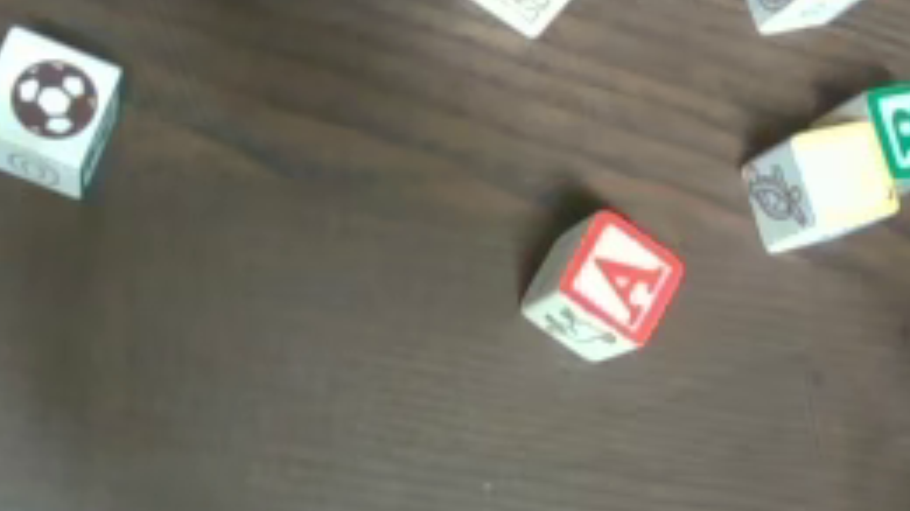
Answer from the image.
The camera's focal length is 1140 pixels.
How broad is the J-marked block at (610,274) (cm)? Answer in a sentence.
From the image, the width of the J-marked block at (610,274) is estimated at 3.5cm.

